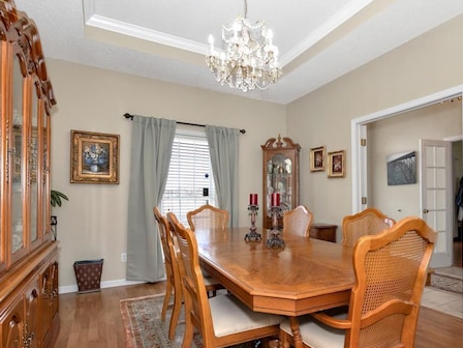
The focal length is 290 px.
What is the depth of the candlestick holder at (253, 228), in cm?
234.7
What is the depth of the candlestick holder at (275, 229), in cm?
210.6
